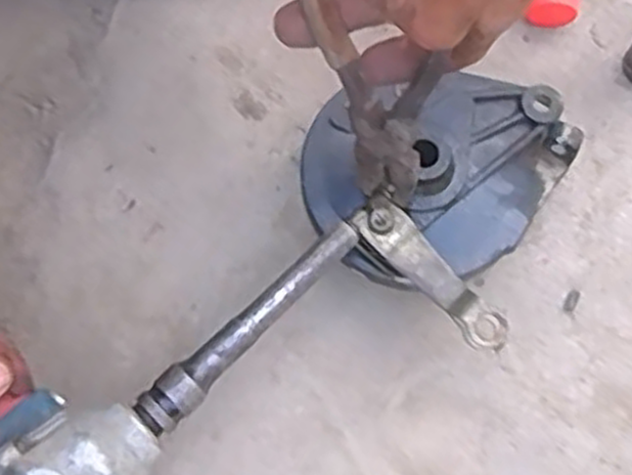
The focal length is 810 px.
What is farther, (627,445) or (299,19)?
(627,445)

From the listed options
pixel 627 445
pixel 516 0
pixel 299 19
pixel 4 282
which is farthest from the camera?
pixel 4 282

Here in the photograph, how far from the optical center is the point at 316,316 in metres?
0.463

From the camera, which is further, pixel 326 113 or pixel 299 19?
pixel 326 113

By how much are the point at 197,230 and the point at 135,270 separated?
4.1cm

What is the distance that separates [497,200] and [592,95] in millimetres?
119

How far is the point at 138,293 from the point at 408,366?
0.519ft

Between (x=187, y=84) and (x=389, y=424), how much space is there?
9.41 inches

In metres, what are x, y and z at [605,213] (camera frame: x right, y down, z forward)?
(0.174, -0.014, 0.474)

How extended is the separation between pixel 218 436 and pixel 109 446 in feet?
0.323

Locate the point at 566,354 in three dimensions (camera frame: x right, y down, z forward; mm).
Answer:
(141, 66, 452)

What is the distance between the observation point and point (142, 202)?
1.606ft

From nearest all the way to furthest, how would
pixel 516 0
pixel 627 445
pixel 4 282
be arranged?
pixel 516 0
pixel 627 445
pixel 4 282

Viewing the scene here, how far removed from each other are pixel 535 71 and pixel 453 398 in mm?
212

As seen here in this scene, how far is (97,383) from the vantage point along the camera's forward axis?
0.458m

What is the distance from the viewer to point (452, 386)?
45.0 centimetres

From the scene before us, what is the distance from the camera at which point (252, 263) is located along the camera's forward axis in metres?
0.476

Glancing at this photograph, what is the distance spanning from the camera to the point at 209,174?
19.42 inches

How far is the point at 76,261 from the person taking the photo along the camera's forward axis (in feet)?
1.584

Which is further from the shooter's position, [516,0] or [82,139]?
[82,139]

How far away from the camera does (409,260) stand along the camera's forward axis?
1.349 feet

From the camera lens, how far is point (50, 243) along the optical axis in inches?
19.21

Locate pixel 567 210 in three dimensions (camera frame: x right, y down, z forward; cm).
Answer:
(15.1, -1.6, 47.5)
